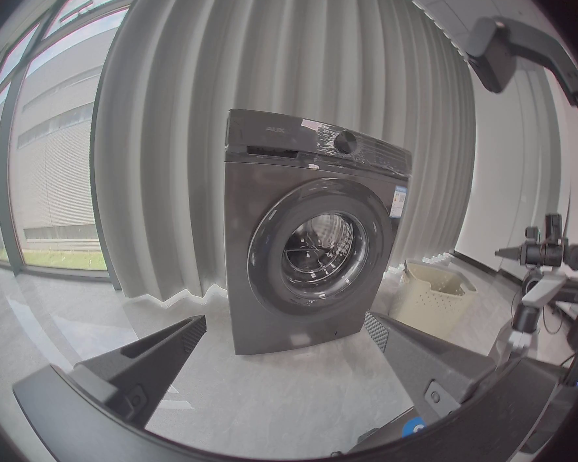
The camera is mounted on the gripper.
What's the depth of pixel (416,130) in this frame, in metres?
~0.96 metres
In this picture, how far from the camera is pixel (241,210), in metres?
~0.40 metres
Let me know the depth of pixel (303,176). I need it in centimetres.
~41 centimetres
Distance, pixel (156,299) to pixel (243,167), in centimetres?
~94 centimetres
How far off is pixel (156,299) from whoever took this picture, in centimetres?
~77 centimetres
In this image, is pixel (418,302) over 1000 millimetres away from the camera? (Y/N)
N
